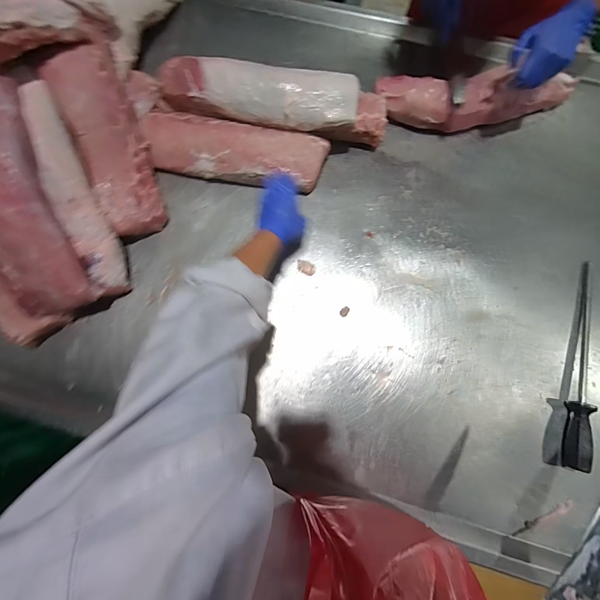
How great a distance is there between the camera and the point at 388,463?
1.763 feet

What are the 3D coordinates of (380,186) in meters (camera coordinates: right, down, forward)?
(0.189, -0.265, 0.660)

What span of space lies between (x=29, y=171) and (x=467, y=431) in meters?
0.923

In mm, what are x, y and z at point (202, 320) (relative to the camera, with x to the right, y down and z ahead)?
(-102, 22, 295)

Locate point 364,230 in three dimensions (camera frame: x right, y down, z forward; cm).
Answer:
(14.6, -15.6, 63.8)

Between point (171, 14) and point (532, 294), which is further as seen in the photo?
point (171, 14)

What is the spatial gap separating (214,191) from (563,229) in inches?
31.34

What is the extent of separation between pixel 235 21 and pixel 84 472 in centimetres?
104.0

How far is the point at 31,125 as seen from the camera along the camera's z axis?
505 mm

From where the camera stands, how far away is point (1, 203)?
457 millimetres

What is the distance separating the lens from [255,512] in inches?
7.35

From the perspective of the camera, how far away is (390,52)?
0.721 metres

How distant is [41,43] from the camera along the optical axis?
1.631 ft

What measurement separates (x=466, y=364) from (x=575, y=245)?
368 millimetres

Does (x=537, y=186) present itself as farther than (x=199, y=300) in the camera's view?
Yes

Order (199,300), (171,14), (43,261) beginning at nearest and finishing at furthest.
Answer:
(199,300), (43,261), (171,14)

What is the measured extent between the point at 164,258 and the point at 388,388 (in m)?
0.553

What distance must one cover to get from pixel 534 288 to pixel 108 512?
765 mm

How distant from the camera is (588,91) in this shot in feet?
2.254

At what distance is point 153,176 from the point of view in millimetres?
652

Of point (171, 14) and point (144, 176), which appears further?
point (171, 14)

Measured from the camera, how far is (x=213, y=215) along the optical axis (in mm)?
655

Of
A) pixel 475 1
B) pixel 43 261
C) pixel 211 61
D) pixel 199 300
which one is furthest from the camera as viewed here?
pixel 475 1
